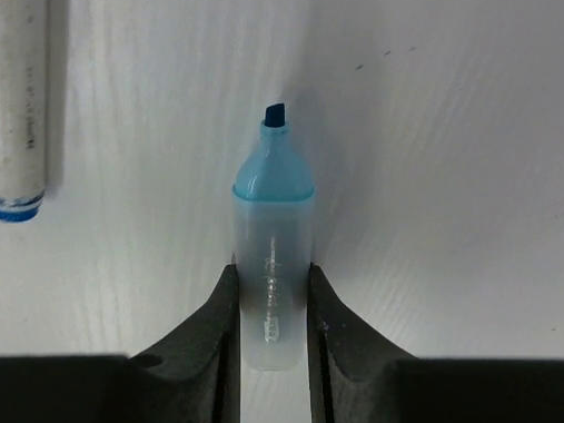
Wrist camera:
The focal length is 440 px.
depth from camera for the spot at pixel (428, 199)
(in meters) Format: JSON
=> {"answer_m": 0.135}
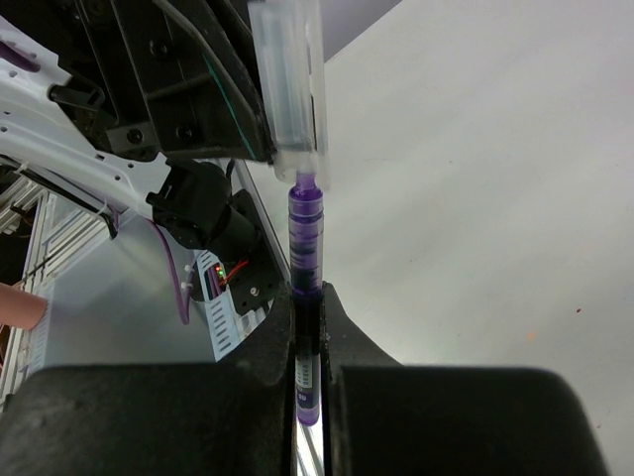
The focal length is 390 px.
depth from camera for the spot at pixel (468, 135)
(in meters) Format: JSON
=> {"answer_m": 0.435}
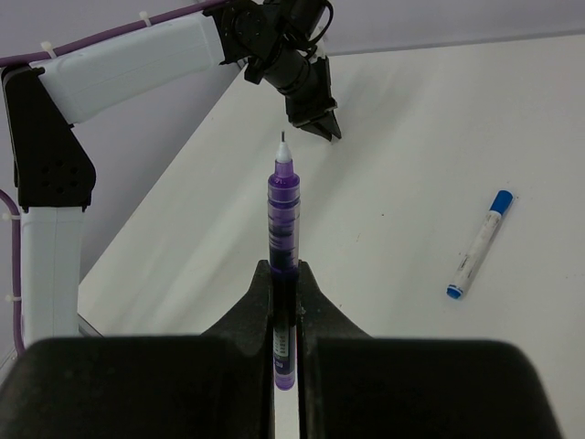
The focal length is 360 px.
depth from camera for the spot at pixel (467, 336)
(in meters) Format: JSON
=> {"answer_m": 0.362}
